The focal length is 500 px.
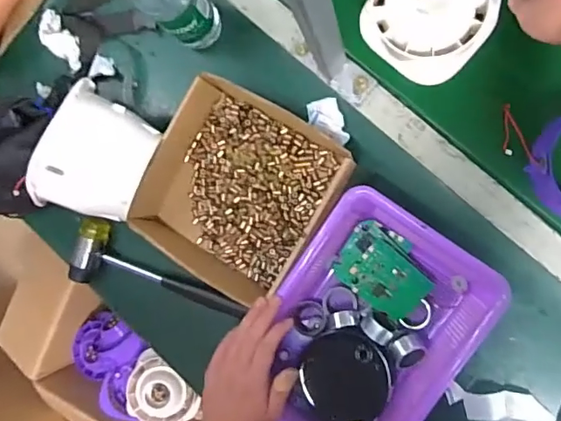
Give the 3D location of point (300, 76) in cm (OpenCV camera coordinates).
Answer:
(2.8, -17.9, 65.7)

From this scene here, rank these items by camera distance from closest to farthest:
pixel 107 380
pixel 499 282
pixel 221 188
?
pixel 499 282, pixel 221 188, pixel 107 380

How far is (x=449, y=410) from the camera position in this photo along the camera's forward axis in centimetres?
56.5

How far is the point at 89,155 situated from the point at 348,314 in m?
0.327

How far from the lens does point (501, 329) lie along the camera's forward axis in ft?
1.791

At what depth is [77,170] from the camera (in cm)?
53.1

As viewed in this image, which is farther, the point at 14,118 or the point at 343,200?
the point at 14,118

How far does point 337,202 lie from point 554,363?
30.0 centimetres

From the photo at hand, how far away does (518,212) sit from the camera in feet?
1.755

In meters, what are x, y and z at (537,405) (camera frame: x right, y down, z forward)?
(0.285, 0.217, 0.529)

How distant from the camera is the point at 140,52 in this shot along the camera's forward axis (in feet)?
2.156

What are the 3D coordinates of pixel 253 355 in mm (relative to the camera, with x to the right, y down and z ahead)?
(-26, 148, 511)

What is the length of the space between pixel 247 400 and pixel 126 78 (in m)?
0.428

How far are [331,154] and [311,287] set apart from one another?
158 millimetres

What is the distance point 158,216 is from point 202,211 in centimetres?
5.8

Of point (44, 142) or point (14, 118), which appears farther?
point (14, 118)

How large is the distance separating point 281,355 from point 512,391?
26.6cm

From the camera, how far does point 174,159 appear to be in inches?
24.81

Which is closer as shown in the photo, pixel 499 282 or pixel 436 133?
pixel 499 282

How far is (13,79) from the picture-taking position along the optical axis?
0.704 metres

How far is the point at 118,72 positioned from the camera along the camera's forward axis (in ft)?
2.159

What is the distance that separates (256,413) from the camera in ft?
1.646

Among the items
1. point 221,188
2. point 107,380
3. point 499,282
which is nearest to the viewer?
point 499,282
